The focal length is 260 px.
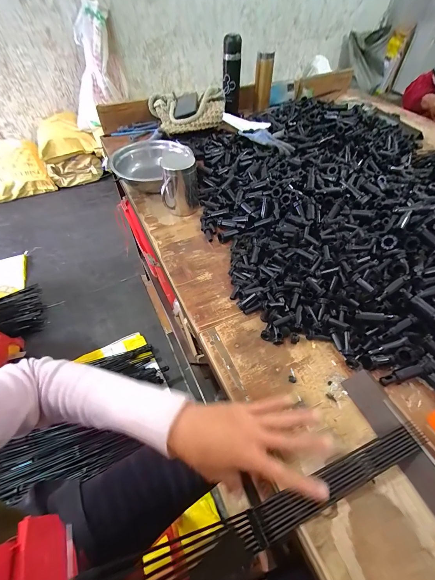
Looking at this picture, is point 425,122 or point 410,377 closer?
point 410,377

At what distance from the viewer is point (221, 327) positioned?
1.498 feet

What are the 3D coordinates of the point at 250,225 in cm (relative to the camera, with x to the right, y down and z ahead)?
(7.5, -14.5, 59.7)

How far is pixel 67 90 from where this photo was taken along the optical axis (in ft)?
6.896

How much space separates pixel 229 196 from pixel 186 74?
216.5cm

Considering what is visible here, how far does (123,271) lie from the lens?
5.023 ft

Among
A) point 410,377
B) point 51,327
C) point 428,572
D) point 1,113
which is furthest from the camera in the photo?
point 1,113

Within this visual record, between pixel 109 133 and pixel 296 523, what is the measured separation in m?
1.199

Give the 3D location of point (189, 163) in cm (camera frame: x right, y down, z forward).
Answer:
(-6.0, -27.4, 57.6)

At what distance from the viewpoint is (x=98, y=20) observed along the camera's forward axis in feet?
5.804

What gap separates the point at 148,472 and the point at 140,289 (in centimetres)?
112.1

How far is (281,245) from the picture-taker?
1.728 feet

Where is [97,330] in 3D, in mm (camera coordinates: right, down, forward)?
(-613, 210, 1335)

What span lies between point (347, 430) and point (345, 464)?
4.6 centimetres

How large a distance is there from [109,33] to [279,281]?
244.8 centimetres

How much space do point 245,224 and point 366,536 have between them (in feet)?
1.752

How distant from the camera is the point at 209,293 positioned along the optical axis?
0.504 metres

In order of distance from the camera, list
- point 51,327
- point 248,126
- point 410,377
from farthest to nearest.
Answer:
point 51,327 → point 248,126 → point 410,377

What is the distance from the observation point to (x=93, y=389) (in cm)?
32.1

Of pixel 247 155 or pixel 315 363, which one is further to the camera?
pixel 247 155

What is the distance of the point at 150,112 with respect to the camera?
0.932 m

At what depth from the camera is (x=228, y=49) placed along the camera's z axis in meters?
0.874

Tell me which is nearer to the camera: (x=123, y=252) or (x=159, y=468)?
(x=159, y=468)
